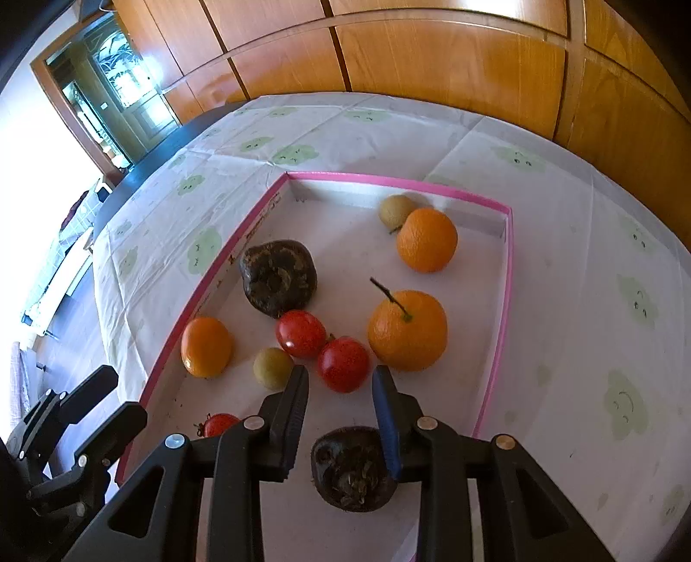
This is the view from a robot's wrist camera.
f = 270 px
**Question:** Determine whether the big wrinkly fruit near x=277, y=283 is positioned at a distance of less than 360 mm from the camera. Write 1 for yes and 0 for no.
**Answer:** 1

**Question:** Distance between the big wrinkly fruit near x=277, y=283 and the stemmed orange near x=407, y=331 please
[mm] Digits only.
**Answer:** 81

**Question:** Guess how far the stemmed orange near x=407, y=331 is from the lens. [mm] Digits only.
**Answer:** 117

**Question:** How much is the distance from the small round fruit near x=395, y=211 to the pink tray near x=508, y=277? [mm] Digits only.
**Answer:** 85

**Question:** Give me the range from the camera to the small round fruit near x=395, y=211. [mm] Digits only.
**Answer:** 169

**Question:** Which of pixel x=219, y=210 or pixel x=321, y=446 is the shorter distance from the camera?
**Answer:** pixel x=321, y=446

